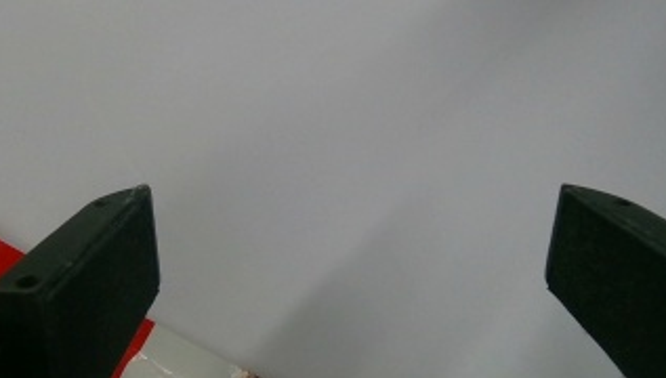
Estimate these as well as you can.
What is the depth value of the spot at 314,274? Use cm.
16.0 centimeters, roughly.
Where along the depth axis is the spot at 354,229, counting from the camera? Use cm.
That's 17.0 centimeters.
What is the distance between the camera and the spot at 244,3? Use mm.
255 millimeters.
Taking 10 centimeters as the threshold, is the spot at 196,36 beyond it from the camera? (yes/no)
yes
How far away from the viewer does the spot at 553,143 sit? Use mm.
192 millimeters.
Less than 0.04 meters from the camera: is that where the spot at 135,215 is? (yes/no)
no
